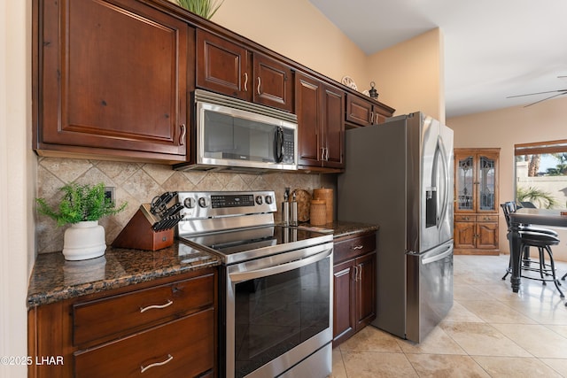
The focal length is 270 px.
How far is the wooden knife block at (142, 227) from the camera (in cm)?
137.9
